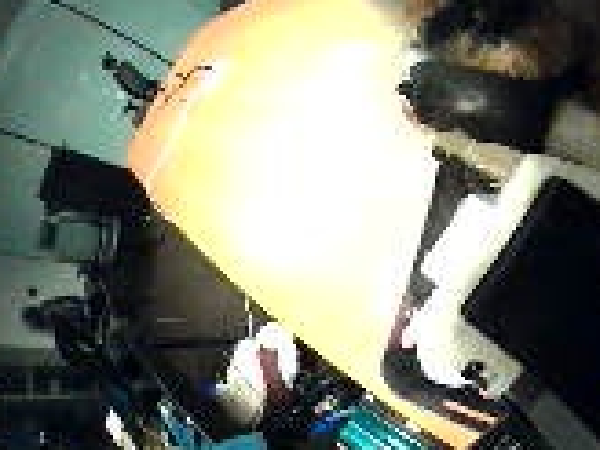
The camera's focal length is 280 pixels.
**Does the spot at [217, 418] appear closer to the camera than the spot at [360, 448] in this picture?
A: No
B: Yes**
A: No

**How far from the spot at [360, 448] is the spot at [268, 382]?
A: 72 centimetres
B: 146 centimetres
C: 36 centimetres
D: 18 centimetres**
A: 72 centimetres

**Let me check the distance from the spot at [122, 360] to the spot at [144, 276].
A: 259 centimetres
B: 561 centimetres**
A: 259 centimetres

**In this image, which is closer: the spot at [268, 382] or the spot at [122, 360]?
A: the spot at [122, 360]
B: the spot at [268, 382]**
A: the spot at [122, 360]

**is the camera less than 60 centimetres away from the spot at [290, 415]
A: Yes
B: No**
B: No

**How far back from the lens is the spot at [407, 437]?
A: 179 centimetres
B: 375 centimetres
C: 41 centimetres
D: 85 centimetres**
C: 41 centimetres

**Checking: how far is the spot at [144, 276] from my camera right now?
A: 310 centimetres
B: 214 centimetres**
A: 310 centimetres

